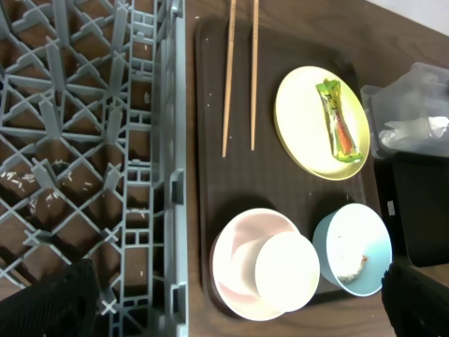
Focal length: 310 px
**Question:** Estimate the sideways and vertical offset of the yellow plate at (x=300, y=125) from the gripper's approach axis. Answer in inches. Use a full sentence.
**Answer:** Aligning the claw with the yellow plate at (x=300, y=125) in the end effector's frame takes 3.5 in right and 2.9 in down.

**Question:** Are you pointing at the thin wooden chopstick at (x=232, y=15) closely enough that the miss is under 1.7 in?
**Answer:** no

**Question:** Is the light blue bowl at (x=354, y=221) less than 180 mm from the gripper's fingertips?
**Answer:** no

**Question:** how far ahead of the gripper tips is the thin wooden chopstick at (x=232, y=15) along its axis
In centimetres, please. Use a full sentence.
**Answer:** Along the tool axis, the thin wooden chopstick at (x=232, y=15) sits beyond the tool tip by 43.5 cm.

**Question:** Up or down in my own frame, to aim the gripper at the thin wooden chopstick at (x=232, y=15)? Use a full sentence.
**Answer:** In the end effector's frame, the vertical direction toward the thin wooden chopstick at (x=232, y=15) is up.

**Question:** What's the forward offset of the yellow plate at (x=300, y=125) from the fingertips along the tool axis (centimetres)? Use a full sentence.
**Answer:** For the fingertips to be even with the yellow plate at (x=300, y=125), the arm must advance 37.8 cm.

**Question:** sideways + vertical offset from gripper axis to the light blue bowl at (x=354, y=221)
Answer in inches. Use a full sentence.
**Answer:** In the gripper frame, pointing the fingers straight at the light blue bowl at (x=354, y=221) calls for a shift of 6.5 in right and 7.5 in down.

